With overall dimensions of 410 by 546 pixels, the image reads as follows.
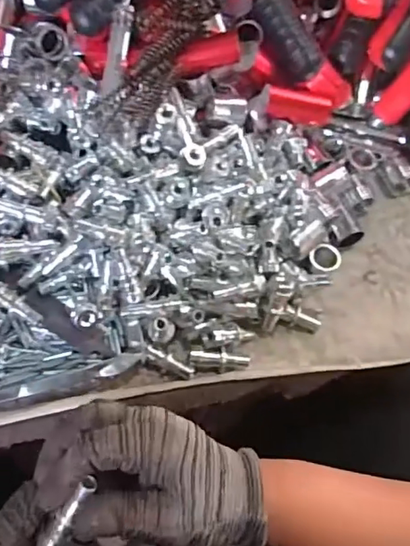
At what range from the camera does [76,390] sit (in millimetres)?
446

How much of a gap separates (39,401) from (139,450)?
186 millimetres

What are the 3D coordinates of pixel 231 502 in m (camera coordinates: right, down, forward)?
(0.014, 0.126, 0.289)

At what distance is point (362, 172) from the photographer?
0.558 metres

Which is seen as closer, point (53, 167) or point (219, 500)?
point (219, 500)

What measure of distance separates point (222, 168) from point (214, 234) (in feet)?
0.190

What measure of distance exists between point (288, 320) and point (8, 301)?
0.249 meters

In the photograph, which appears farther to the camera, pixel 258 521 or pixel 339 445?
pixel 339 445

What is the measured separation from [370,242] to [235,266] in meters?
0.161

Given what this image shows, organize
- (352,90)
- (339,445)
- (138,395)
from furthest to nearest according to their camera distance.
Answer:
(339,445)
(352,90)
(138,395)

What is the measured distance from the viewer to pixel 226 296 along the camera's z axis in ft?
1.467

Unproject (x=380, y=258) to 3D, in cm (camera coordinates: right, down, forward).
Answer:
(17.2, -1.4, 53.4)

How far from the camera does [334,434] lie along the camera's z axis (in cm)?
85.7

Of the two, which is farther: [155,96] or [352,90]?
[352,90]

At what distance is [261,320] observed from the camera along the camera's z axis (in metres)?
0.479

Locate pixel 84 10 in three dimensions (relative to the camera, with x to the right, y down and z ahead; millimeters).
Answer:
(-102, -223, 431)

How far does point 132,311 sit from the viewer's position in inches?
17.45

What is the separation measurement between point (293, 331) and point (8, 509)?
0.963 ft

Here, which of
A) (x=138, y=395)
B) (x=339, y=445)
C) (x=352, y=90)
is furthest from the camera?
(x=339, y=445)

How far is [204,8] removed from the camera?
50.1cm

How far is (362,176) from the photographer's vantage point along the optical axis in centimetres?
55.7

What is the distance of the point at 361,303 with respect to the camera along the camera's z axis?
1.669 feet

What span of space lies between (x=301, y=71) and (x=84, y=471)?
40.5 centimetres
